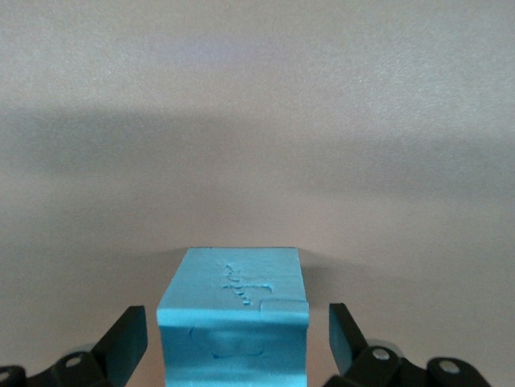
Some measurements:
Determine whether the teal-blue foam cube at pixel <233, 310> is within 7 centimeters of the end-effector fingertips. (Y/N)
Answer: Y
